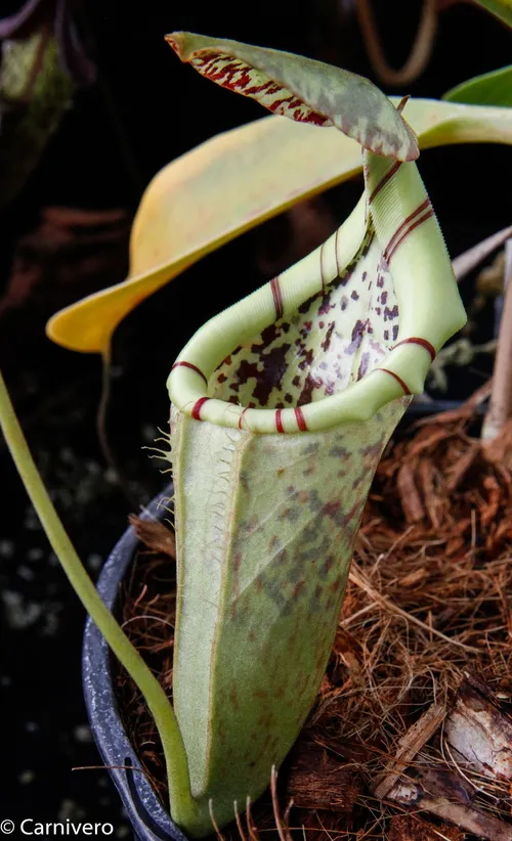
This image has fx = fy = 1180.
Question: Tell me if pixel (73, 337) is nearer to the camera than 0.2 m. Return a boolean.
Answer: false

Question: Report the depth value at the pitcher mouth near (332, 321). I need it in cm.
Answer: roughly 20.6 cm

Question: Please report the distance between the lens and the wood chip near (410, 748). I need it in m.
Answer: roughly 0.210 m

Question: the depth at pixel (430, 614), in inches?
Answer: roughly 9.4 in

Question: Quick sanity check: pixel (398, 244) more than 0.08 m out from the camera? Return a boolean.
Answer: true

